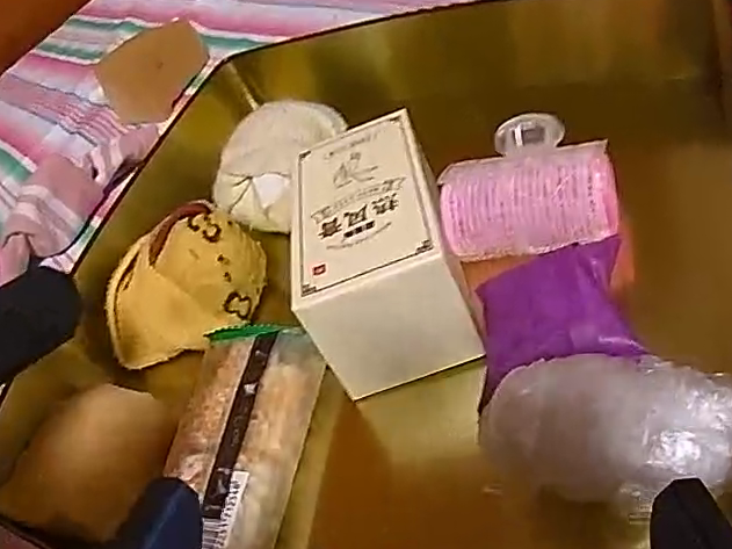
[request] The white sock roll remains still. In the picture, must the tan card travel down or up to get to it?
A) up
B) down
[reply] B
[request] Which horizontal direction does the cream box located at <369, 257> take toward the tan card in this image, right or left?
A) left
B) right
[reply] A
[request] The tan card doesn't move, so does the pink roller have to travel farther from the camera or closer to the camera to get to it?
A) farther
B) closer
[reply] A
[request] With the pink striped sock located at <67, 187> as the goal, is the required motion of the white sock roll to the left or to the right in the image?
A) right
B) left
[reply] B
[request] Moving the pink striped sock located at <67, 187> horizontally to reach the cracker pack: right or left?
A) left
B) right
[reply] B
